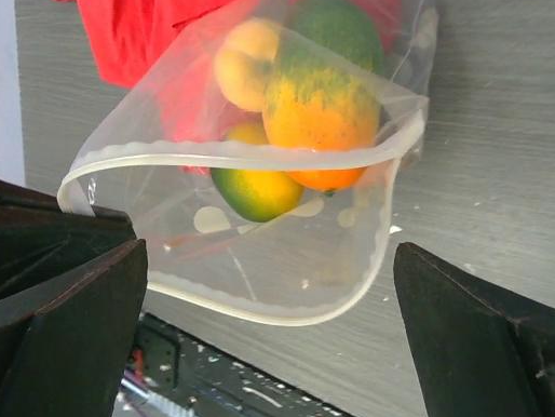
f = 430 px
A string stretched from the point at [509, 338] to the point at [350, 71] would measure 6.7 in.
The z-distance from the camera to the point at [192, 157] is 6.3 in.
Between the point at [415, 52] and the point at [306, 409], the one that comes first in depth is the point at [415, 52].
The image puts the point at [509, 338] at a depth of 3.1 in.
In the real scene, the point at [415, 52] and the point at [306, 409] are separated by 14.1 in, point to point.
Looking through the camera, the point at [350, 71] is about 8.6 in away.
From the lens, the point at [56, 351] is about 3.5 in away.
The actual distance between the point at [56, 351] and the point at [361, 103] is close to 6.9 in.
